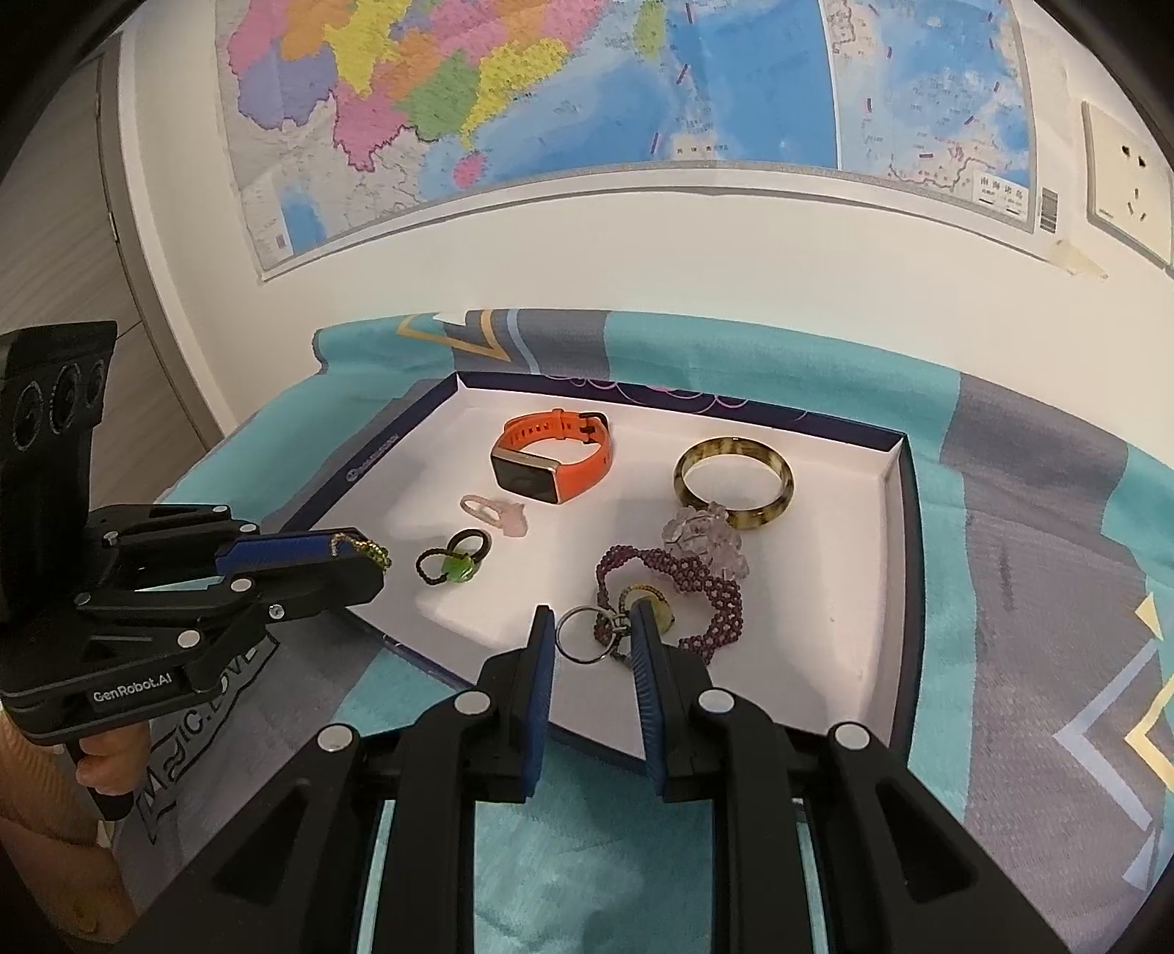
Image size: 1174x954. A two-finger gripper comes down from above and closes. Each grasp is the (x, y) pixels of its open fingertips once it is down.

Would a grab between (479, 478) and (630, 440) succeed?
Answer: Yes

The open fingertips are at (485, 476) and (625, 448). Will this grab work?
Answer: Yes

